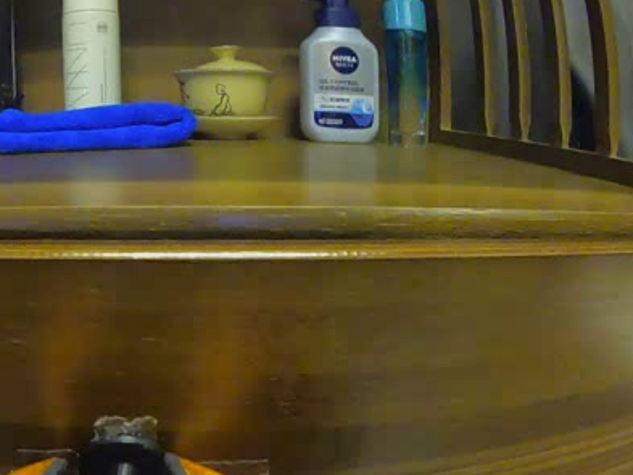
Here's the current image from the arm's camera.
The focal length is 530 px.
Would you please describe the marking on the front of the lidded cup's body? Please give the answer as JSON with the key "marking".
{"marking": "a simple dark line drawing"}
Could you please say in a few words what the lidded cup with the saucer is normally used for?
Brewing and drinking tea
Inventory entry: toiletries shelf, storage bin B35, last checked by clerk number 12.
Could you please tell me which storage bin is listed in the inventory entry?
The storage bin listed is B35.
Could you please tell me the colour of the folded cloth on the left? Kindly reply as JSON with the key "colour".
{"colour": "blue"}
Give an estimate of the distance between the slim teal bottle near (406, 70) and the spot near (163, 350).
0.356 m.
